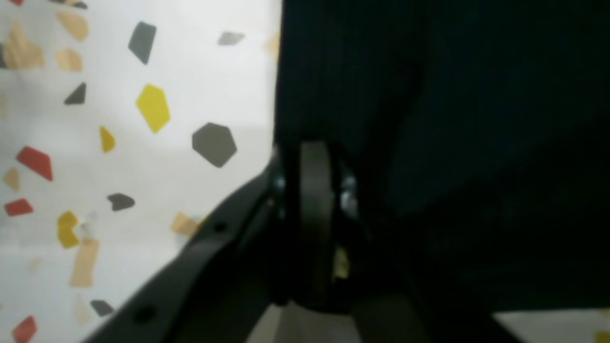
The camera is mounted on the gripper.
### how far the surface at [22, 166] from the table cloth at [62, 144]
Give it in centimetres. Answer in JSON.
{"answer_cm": 1.8}

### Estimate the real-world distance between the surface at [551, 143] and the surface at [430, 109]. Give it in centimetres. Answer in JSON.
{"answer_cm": 3.4}

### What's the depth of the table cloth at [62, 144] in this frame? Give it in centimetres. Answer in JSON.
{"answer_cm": 13.2}

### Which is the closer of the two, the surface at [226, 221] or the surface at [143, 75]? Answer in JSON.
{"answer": "surface at [226, 221]"}

